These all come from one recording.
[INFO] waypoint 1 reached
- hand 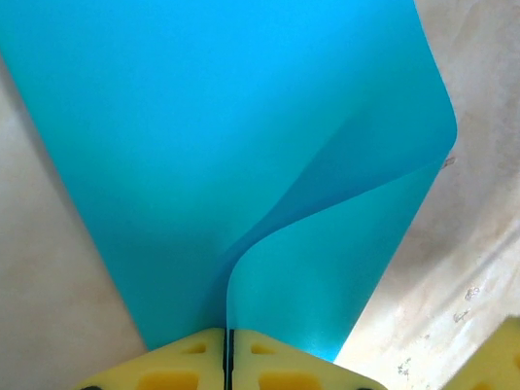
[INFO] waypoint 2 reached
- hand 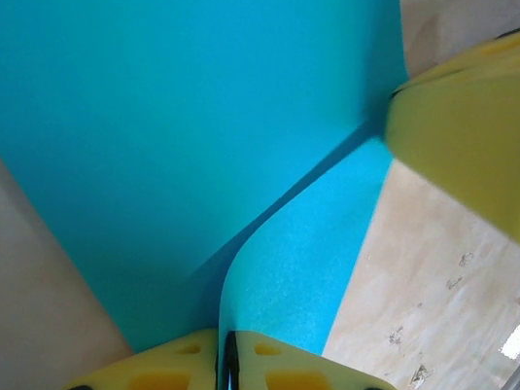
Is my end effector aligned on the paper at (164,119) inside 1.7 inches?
No
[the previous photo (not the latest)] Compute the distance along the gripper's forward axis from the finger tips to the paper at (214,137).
Around 0.3 inches
